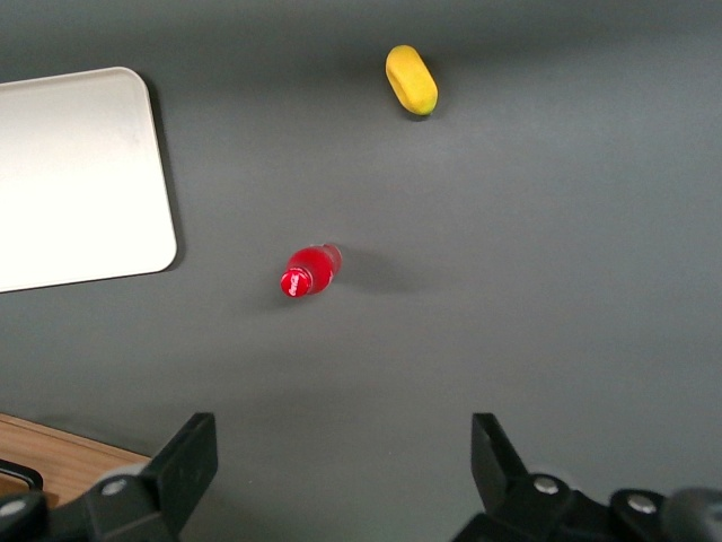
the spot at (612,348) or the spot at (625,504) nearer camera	the spot at (625,504)
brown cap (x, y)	can't see any brown cap
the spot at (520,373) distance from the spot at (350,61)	479 mm
